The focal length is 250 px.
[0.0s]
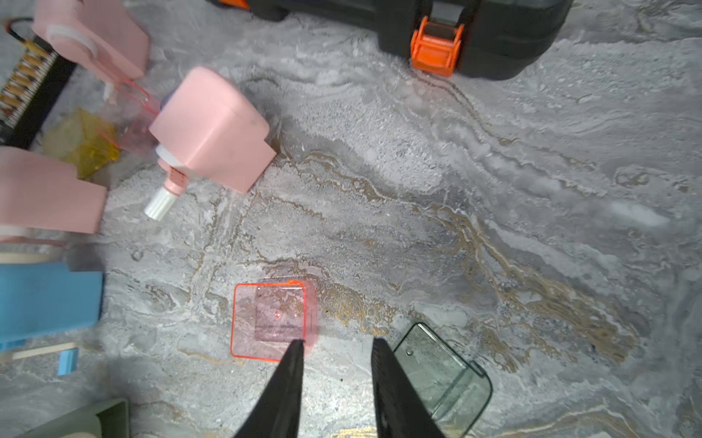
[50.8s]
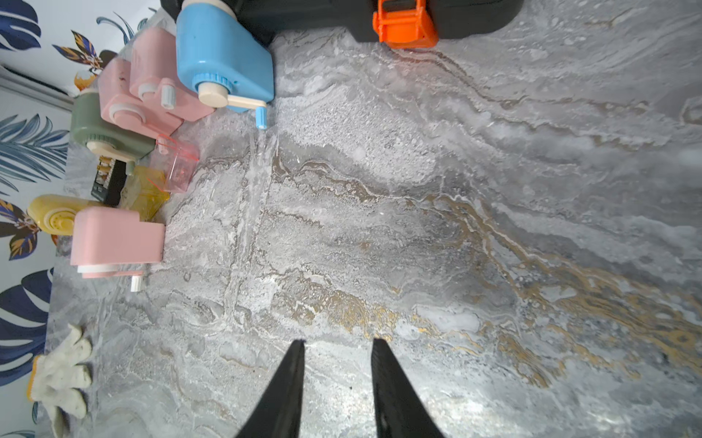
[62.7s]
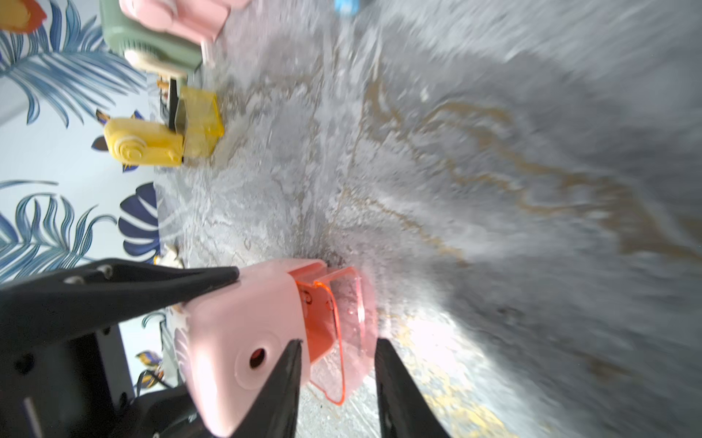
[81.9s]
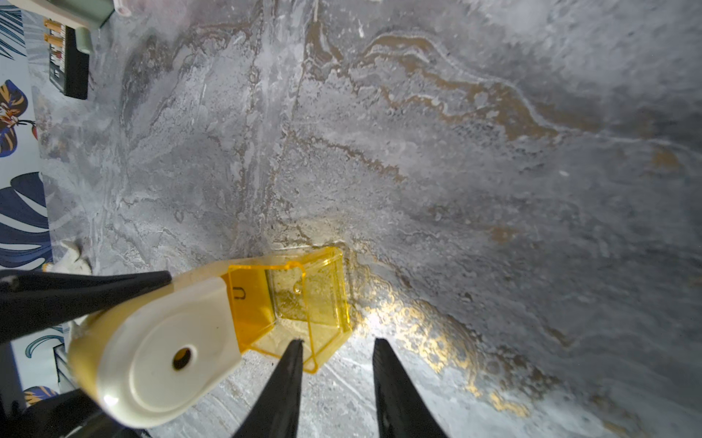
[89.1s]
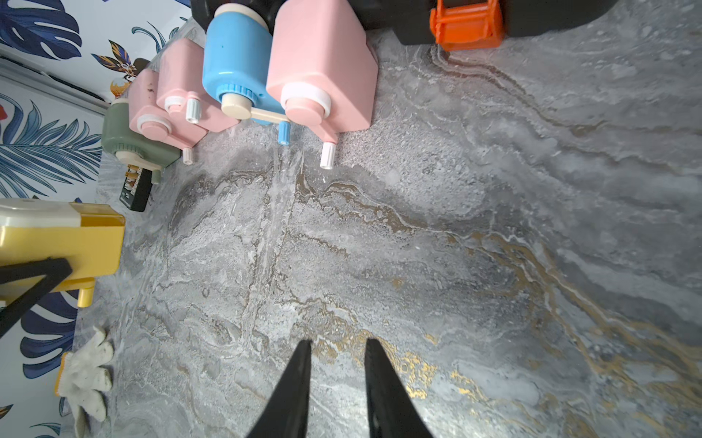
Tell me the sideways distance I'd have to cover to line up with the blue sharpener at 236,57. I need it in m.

0.088 meters left

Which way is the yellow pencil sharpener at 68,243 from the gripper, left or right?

Left

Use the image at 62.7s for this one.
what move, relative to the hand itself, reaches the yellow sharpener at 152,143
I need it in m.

0.261 meters left / 0.018 meters up / 0.278 meters forward

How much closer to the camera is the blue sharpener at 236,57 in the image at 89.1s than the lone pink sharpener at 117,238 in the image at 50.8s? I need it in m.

0.087 meters

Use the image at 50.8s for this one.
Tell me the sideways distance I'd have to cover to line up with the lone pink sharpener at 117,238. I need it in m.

0.265 meters left

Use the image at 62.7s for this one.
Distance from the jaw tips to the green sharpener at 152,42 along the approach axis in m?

Approximately 0.232 meters

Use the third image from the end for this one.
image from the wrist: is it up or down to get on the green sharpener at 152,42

Up

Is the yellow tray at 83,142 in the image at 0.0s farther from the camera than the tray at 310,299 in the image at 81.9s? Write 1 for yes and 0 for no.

1

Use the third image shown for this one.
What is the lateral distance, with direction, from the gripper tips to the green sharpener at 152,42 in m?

0.193 meters left

